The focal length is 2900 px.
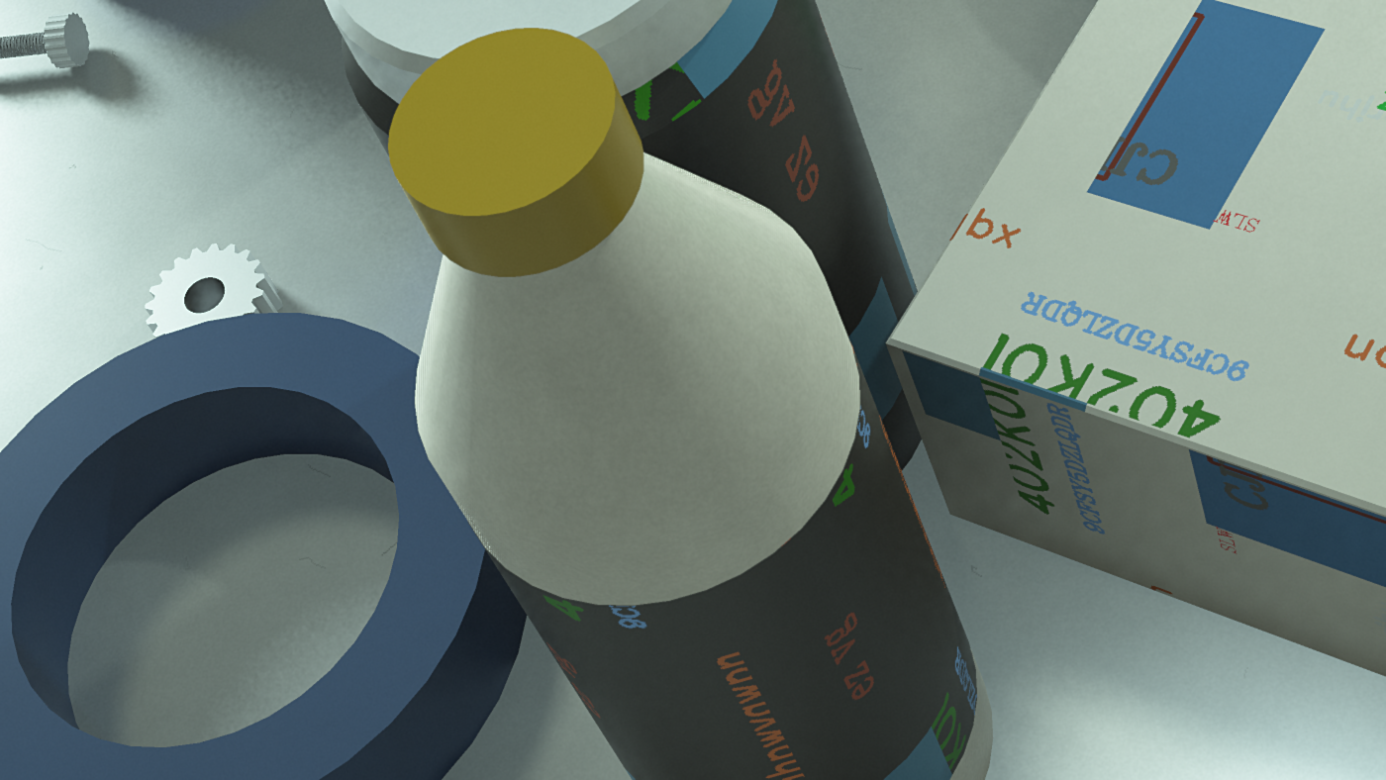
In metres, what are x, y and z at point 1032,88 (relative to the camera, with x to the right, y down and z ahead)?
(0.067, -0.059, 0.570)

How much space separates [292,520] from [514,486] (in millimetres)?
179

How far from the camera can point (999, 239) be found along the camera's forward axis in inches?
18.91

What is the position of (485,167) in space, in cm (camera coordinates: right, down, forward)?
(-2.6, -2.8, 35.9)

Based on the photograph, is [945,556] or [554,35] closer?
[554,35]

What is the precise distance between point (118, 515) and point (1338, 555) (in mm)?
240

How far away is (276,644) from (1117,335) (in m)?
0.18

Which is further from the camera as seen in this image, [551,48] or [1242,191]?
[1242,191]

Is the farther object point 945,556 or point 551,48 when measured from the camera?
point 945,556

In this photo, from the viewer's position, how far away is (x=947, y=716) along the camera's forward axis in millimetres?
465

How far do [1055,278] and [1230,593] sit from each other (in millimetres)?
62

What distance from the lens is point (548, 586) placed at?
40.5 cm

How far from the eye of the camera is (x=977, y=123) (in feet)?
1.86

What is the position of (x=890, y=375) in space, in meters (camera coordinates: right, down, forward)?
(0.034, -0.002, 0.504)

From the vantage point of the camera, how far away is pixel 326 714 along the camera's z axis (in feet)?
1.65

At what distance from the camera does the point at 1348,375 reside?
448 mm

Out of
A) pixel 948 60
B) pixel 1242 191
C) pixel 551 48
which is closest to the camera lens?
pixel 551 48

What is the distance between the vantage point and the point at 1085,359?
0.46 metres

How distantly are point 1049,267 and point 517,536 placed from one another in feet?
0.40

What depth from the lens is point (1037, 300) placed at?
18.55 inches

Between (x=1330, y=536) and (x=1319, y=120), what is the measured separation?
0.239 feet

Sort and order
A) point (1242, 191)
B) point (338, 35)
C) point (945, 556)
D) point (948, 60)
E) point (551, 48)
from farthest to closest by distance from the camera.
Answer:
point (338, 35), point (948, 60), point (945, 556), point (1242, 191), point (551, 48)

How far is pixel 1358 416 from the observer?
1.454 feet
